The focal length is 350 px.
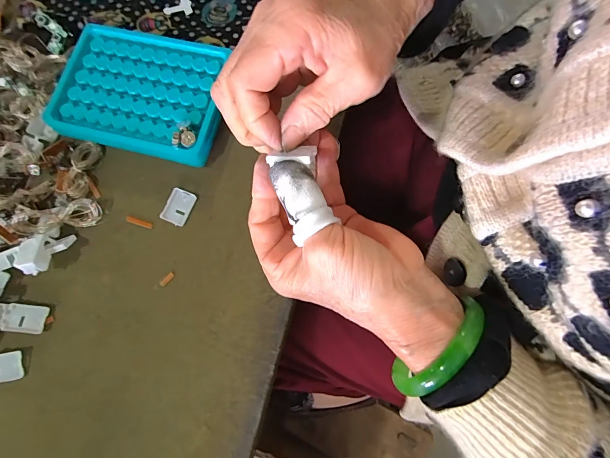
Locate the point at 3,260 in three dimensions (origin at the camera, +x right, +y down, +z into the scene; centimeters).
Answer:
(-22.2, 2.3, 25.6)

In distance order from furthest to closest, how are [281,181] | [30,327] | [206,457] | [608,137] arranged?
[30,327]
[206,457]
[281,181]
[608,137]

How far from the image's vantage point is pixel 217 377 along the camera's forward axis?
244 mm

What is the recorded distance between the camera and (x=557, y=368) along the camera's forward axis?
22.4 centimetres

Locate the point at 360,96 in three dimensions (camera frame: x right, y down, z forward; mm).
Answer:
(30, -71, 187)

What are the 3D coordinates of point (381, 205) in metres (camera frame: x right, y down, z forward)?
(0.076, -0.024, 0.347)

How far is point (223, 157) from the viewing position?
0.282m

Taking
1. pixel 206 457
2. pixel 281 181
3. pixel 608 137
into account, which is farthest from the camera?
pixel 206 457

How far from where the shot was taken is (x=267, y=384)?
242 millimetres

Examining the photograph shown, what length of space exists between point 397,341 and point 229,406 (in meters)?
0.126

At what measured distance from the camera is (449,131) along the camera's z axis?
21.9cm

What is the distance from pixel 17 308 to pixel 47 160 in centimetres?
11.6

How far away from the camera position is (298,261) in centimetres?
21.0

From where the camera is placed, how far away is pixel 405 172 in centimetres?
34.8

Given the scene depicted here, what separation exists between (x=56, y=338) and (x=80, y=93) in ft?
0.629

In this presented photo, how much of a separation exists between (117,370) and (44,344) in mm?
63

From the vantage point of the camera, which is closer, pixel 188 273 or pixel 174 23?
pixel 188 273

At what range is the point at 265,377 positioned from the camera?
0.799 feet

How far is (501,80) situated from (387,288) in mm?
151

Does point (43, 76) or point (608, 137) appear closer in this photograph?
point (608, 137)

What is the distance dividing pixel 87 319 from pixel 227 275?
0.109 metres

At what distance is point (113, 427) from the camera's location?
23.4 cm

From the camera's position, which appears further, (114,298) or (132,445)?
(114,298)
